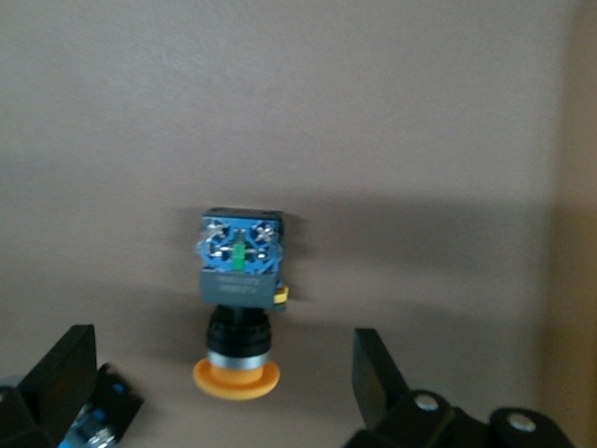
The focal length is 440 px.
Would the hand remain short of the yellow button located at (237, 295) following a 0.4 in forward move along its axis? Yes.
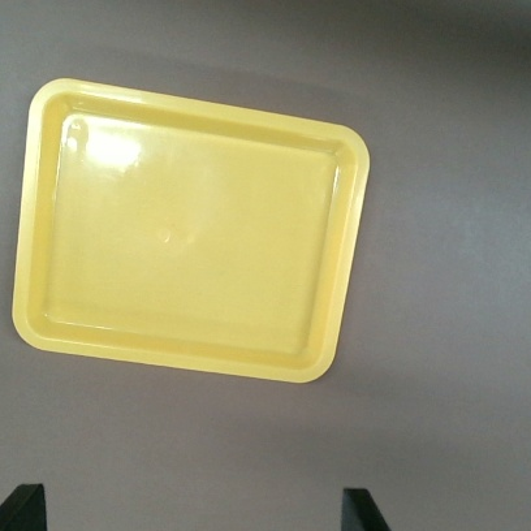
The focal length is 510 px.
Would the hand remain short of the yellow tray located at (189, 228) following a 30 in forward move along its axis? No.
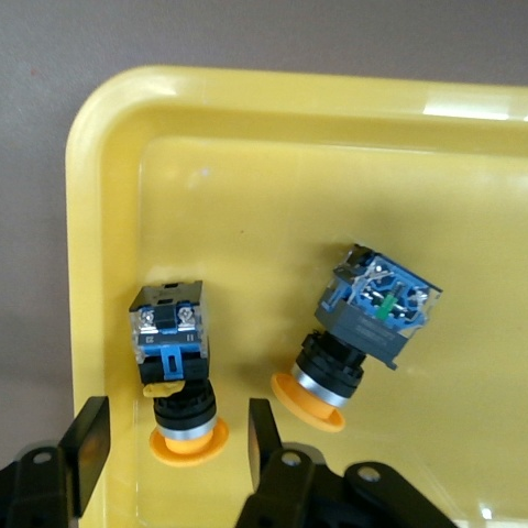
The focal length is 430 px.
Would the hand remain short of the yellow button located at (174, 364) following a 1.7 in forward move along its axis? No.
